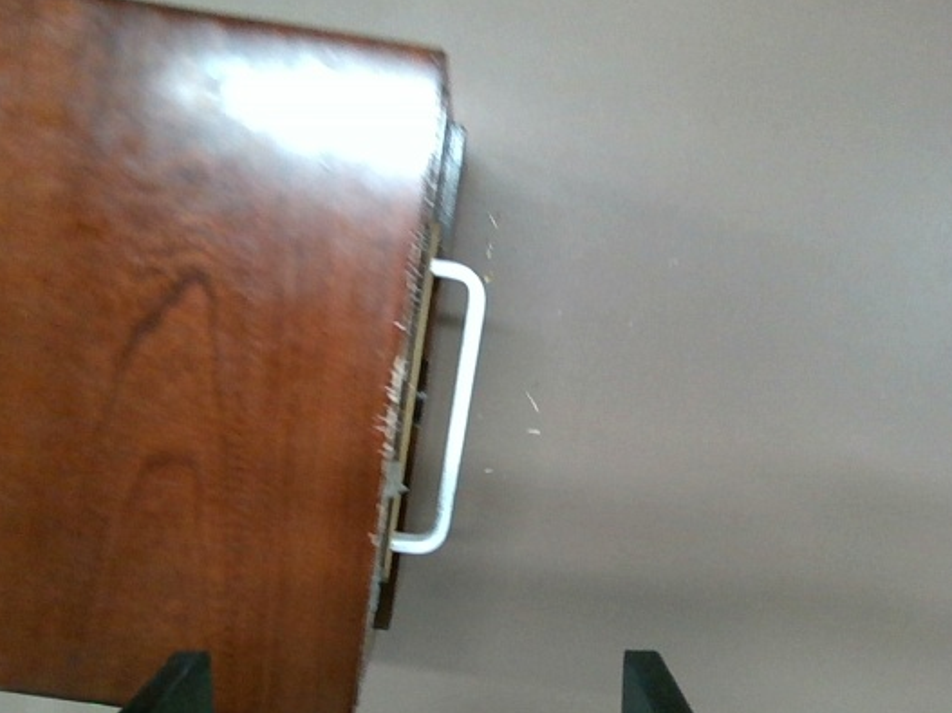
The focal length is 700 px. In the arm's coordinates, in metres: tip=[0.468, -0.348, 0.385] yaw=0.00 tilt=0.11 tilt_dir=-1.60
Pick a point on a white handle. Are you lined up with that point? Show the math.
White handle: at (407, 542)
Going straight down, the gripper lands at: (451, 385)
Offset right in the image ≈ -0.024 m
Offset up in the image ≈ -0.066 m
Image right, in the arm's axes = (cos(yaw), sin(yaw)) = (cos(0.00), sin(0.00)) = (1.000, 0.000)
Image up, in the arm's axes = (-sin(yaw), cos(yaw)) = (0.000, 1.000)
Move = offset right × image right + offset up × image up = -0.024 × (1.000, 0.000) + (-0.066) × (0.000, 1.000) = (-0.024, -0.066) m
Target = tip + move = (0.468, -0.348) + (-0.024, -0.066) = (0.444, -0.414) m
Distance to move = √((-0.024)² + (-0.066)²) = 0.070 m
Lined up (within 0.02 m)? 0.070 ≥ 0.02, so no
